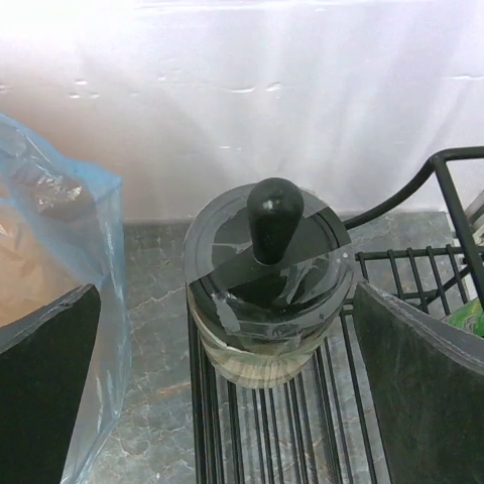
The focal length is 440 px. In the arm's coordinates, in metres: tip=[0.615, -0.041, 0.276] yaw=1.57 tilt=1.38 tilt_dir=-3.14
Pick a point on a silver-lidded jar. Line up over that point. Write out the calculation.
Silver-lidded jar: at (267, 261)
Spot straight below the gripper: (224, 294)
Offset right in the picture ≈ 0.015 m
Offset up in the picture ≈ 0.010 m
Picture right, in the arm's axes = (cos(yaw), sin(yaw)) = (cos(1.57), sin(1.57)) = (0.001, 1.000)
Picture up, in the arm's axes = (-sin(yaw), cos(yaw)) = (-1.000, 0.001)
Move = offset right × picture right + offset up × picture up = 0.015 × (0.001, 1.000) + 0.010 × (-1.000, 0.001) = (-0.010, 0.015) m
Goal = tip + move = (0.615, -0.041) + (-0.010, 0.015) = (0.605, -0.026) m
Length of the move = √((-0.010)² + 0.015²) = 0.018 m
Already lined up (within 0.02 m)? 0.018 < 0.02, so yes
